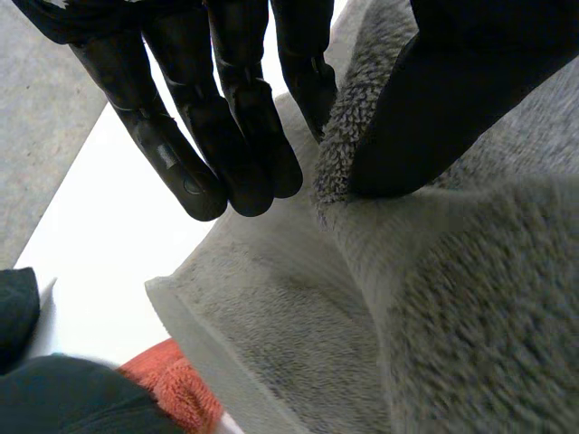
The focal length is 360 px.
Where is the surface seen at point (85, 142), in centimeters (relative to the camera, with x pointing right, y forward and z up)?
(-28.6, 49.2, 10.8)

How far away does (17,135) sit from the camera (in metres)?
0.453

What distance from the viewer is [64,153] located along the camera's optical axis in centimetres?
49.4

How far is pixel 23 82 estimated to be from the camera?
1.459 feet

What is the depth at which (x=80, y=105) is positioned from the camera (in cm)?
49.4

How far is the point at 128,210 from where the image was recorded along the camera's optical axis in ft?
1.119

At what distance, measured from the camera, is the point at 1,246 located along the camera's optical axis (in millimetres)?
471

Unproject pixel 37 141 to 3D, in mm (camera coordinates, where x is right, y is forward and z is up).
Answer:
(-337, 469, 105)

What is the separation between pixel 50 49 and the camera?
456 millimetres

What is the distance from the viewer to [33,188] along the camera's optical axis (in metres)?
0.479

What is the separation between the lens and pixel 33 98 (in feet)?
1.497
